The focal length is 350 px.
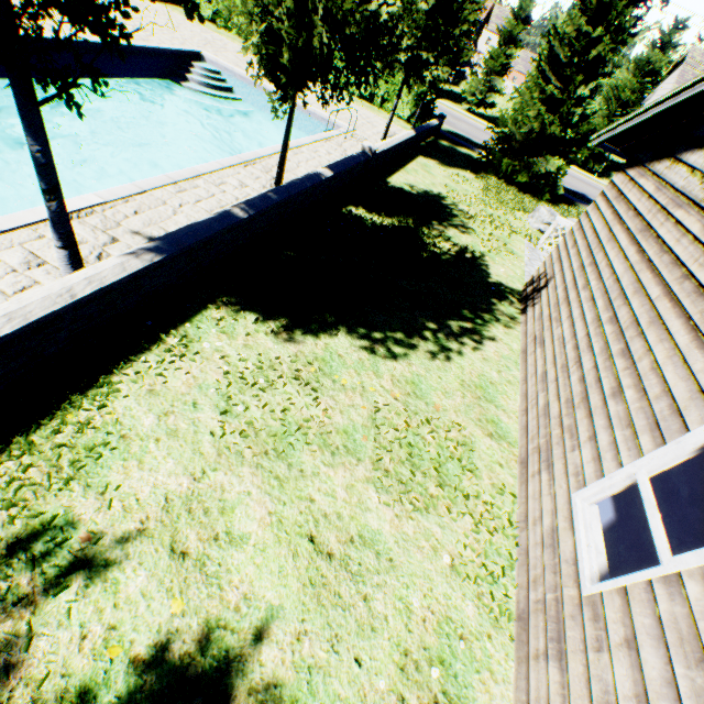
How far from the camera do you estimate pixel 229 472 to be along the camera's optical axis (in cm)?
383

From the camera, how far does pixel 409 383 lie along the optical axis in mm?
5719

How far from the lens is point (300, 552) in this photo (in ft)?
11.6

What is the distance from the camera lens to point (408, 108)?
780 inches

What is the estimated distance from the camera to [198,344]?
4840mm

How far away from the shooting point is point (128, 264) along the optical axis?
14.0 feet

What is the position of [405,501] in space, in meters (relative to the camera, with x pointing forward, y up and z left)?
(4.29, -1.81, -0.65)

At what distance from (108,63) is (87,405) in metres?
15.0

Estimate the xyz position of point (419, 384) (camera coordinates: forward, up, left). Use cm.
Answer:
(578, -53, -111)

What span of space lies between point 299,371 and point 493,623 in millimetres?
3668

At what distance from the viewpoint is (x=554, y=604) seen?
339 centimetres

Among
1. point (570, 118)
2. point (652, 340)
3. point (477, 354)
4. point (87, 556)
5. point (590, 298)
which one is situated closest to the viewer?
point (87, 556)

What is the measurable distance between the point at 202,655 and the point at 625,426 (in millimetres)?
4492

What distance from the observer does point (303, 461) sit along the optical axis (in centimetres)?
420

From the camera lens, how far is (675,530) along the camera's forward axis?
215 inches

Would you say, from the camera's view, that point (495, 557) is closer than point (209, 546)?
No

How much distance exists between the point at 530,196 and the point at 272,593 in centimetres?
2040

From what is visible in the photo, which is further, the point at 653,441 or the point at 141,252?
the point at 141,252

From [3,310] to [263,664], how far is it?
392cm

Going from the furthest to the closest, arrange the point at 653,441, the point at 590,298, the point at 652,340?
1. the point at 590,298
2. the point at 652,340
3. the point at 653,441

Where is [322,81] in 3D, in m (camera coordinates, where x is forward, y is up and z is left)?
(7.28, 5.58, 0.60)

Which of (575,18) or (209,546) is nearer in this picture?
(209,546)

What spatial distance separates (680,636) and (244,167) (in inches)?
422
